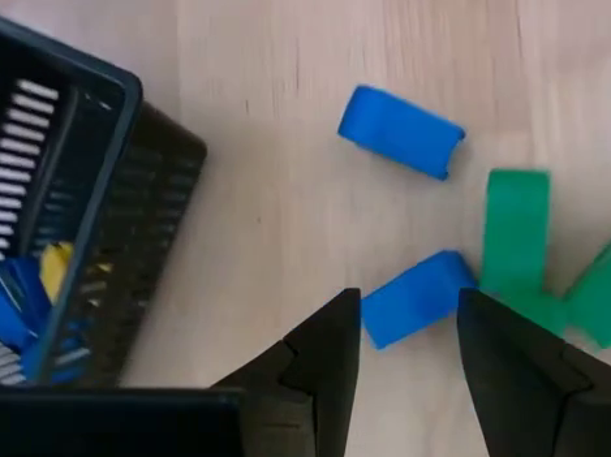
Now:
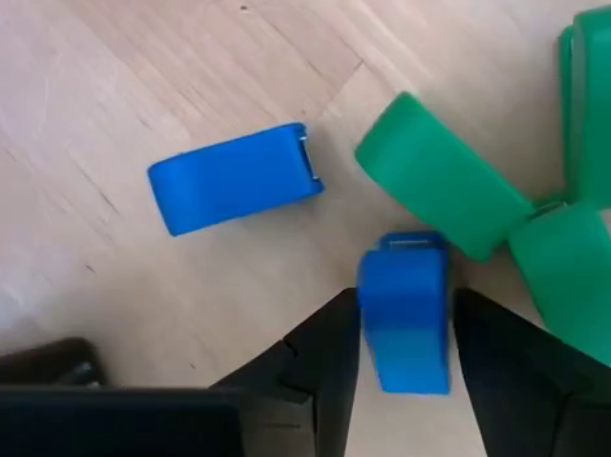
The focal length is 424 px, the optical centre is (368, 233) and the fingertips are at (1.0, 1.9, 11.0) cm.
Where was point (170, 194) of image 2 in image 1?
[359, 111]
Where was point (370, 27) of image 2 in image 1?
[549, 111]
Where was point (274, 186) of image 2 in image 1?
[421, 154]
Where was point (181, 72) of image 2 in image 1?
[414, 43]
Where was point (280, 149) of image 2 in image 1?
[442, 137]
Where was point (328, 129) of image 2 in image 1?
[475, 148]
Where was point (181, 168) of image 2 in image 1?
[378, 102]
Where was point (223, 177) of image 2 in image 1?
[397, 125]
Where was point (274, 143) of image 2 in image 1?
[441, 131]
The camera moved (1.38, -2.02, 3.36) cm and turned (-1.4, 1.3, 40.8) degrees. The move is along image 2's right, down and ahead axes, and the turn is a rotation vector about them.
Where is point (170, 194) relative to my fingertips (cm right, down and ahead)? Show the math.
Match in image 1: (359, 111)
Lens distortion: small
With the camera's turn undone = (359, 111) rotated by (1.4, -1.3, -40.8) degrees = (268, 139)
Disparity in x = 268 − 170 = 98 px
Pixels from centre = 268 − 368 = -100 px
Depth = (focal length × move right − pixels from centre × move ahead) ÷ disparity = (424 × 1.38 − (-100) × 3.36) ÷ 98 = (585.12 − (-336)) ÷ 98 = 921.12 ÷ 98 = 9.4 cm
Right of the camera = (x − centre x) × depth ÷ focal length = (170 − 368) × 9.4 ÷ 424 = -4.4 cm
Down from the camera = (y − centre y) × depth ÷ focal length = (194 − 233) × 9.4 ÷ 424 = -0.9 cm
Offset = (right, down, depth) − fingertips = (-4.4, -0.9, 9.4) − (1.0, 1.9, 11.0) = (-5.4, -2.8, -1.6) cm
Is that point where the fingertips would close? no
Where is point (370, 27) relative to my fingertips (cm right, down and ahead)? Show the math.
Match in image 1: (549, 111)
Lens distortion: small
With the camera's turn undone = (549, 111) rotated by (1.4, -1.3, -40.8) degrees = (413, 15)
Disparity in x = 413 − 370 = 43 px
Pixels from centre = 413 − 368 = 45 px
Depth = (focal length × move right − pixels from centre × move ahead) ÷ disparity = (424 × 1.38 − 45 × 3.36) ÷ 43 = (585.12 − 151.2) ÷ 43 = 433.92 ÷ 43 = 10.1 cm
Right of the camera = (x − centre x) × depth ÷ focal length = (370 − 368) × 10.1 ÷ 424 = 0.0 cm
Down from the camera = (y − centre y) × depth ÷ focal length = (27 − 233) × 10.1 ÷ 424 = -4.9 cm
Offset = (right, down, depth) − fingertips = (0.0, -4.9, 10.1) − (1.0, 1.9, 11.0) = (-1.0, -6.8, -0.9) cm
Is that point where the fingertips would close? no
